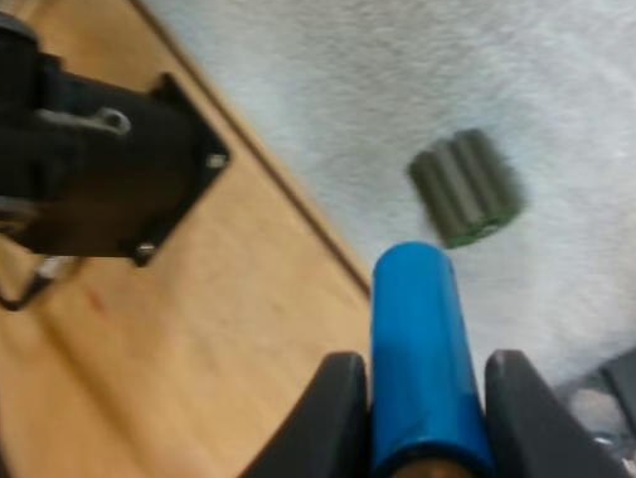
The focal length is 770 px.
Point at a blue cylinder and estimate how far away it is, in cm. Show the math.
Position in the image: (421, 341)
Opposite edges: (372, 360), (470, 358)
Size in pixels = √((470 − 372)² + (360 − 358)²) = 98 px
True size ≈ 1.5 cm
Distance = focal length × true size / size in pixels = 770 × 1.5 / 98 = 11.8 cm
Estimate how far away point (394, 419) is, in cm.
10.1
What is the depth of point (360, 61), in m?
0.40
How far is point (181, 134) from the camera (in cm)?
43.8
